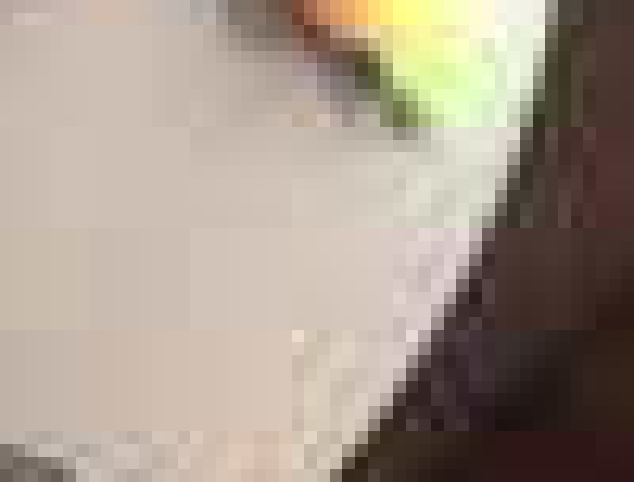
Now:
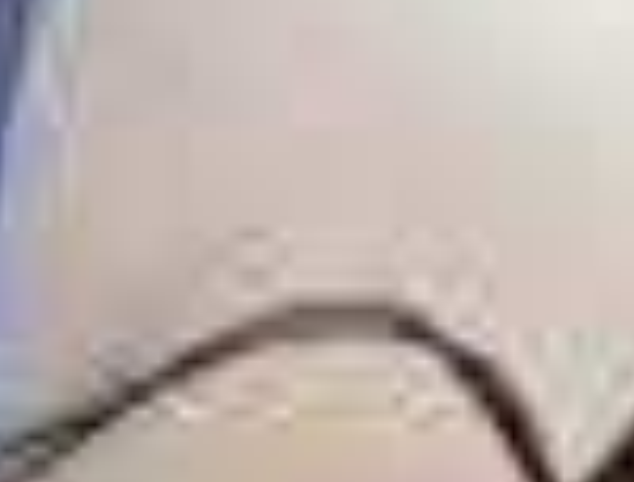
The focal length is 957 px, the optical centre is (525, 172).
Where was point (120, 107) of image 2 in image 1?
out of view
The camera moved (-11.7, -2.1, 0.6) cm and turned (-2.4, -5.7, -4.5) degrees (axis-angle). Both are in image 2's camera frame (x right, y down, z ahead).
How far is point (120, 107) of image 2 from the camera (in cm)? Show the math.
Match in image 1: out of view, so can't triangulate
Depth ≈ 36.3 cm
